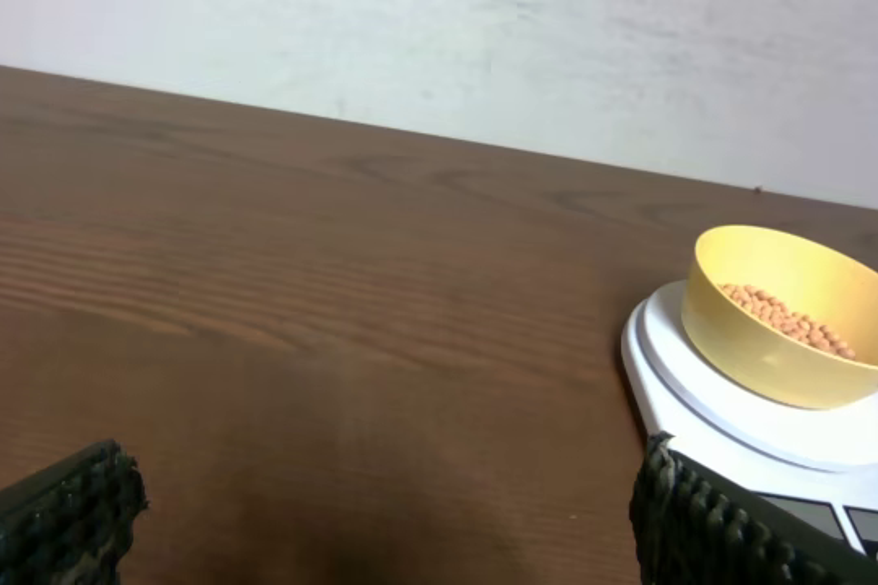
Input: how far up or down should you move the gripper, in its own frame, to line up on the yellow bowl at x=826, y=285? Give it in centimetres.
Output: 6.1 cm down.
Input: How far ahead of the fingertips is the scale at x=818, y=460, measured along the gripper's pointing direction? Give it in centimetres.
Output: 12.6 cm.
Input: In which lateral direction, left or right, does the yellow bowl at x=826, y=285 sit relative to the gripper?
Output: Right.
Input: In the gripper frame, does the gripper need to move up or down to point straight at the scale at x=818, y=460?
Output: Down.
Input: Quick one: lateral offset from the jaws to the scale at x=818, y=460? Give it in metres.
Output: 0.213 m to the right.
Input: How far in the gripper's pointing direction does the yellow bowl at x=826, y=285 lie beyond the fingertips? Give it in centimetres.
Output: 21.4 cm.
